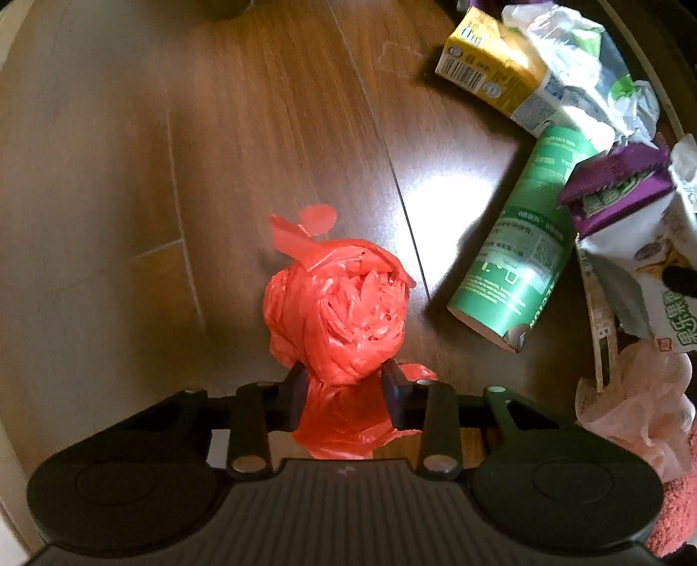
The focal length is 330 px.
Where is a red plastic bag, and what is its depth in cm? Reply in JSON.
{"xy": [335, 309], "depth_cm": 12.8}
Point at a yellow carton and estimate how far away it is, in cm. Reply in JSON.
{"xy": [485, 58], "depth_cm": 15.6}
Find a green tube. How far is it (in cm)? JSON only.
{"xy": [504, 291], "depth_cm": 16.3}
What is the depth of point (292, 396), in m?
0.101
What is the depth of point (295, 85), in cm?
18.7
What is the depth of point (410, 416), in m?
0.097
